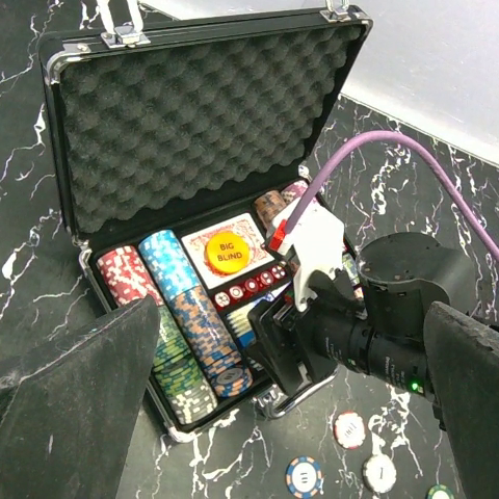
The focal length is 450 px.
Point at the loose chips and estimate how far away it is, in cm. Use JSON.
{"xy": [349, 428], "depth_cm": 51.1}
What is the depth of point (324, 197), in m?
0.630
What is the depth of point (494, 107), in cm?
75.3
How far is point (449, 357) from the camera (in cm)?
12.5
